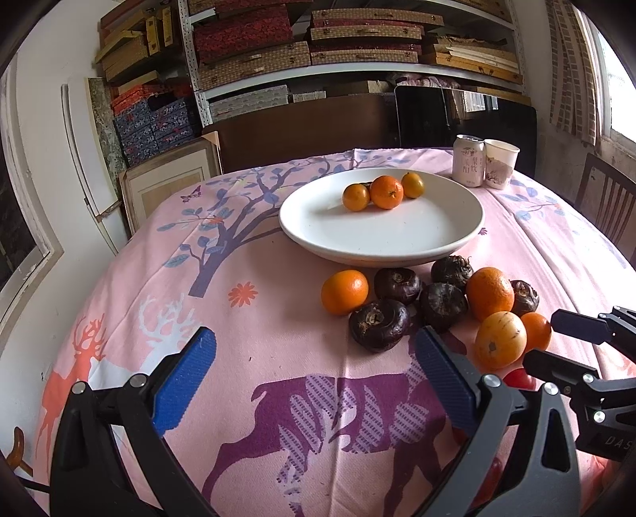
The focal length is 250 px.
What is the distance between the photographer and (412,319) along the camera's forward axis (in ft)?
0.62

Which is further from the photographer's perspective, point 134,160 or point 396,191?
point 134,160

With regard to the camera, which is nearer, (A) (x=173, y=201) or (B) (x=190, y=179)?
(A) (x=173, y=201)

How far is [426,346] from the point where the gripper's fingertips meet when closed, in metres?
0.06

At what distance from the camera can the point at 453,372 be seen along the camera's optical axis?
0.239 feet

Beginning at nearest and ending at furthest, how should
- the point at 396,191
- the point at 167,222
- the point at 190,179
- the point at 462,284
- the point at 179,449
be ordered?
the point at 179,449 < the point at 462,284 < the point at 396,191 < the point at 167,222 < the point at 190,179

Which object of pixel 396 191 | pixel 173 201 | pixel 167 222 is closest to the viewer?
pixel 396 191

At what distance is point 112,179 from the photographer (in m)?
0.98

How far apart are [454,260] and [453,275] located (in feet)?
0.04

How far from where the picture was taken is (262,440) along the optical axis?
0.13 meters

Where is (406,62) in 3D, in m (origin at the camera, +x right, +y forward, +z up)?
(0.444, 0.833, 0.971)

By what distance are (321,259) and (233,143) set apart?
103.6 cm

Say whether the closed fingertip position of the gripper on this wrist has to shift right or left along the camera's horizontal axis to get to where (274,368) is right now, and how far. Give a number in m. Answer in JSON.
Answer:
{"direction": "left", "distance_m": 0.031}

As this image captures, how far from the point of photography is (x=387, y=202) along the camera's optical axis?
302 mm

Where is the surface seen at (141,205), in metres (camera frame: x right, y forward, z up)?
(-0.946, 1.069, 0.305)

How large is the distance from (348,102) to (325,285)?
3.542 ft

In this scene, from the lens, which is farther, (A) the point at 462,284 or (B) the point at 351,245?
(B) the point at 351,245

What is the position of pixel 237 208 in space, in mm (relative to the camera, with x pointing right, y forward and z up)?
(-135, 406, 92)

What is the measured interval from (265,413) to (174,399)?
0.318 feet

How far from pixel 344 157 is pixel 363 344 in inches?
18.39

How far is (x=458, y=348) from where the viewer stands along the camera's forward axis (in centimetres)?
15.8

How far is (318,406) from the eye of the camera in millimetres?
145

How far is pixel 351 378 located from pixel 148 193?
4.452 ft

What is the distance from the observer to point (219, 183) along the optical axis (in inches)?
20.62

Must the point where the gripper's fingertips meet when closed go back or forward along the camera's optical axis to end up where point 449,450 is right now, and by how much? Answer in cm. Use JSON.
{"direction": "back", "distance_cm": 2.9}

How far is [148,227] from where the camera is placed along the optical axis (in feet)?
1.33

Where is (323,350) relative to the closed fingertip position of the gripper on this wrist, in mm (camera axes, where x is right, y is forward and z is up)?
(7, 50, -33)
